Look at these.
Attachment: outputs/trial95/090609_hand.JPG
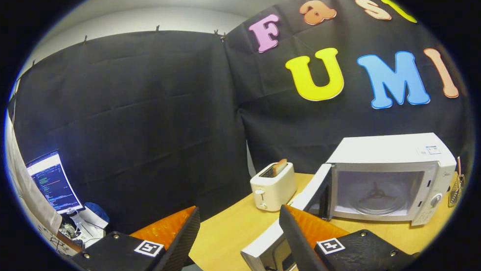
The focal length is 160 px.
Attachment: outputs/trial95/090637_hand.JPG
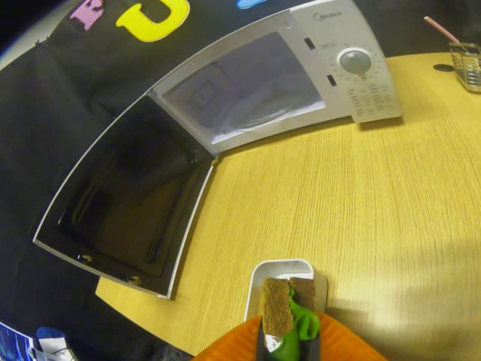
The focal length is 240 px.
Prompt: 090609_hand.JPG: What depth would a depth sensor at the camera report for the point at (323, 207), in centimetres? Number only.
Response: 38.1

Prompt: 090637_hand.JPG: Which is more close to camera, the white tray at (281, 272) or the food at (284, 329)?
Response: food

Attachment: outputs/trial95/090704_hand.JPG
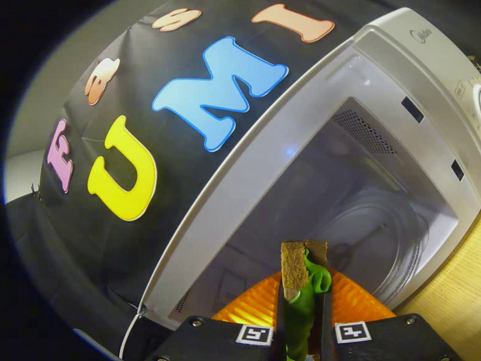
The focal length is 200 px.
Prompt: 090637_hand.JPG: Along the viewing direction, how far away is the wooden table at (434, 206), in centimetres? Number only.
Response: 19.3

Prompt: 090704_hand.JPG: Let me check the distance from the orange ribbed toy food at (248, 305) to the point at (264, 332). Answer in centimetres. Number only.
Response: 3.1

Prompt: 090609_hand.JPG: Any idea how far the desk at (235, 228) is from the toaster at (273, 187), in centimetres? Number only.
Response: 23.9

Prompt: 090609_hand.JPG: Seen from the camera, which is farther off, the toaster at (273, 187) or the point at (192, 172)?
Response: point at (192, 172)

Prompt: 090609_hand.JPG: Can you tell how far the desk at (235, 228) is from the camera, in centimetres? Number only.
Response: 52.0

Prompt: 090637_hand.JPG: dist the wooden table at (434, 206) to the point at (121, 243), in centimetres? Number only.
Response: 40.5

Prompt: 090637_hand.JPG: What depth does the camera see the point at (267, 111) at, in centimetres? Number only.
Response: 47.6

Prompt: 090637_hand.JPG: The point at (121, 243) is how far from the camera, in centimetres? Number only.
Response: 30.6

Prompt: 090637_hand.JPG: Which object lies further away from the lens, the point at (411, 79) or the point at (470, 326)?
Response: point at (411, 79)

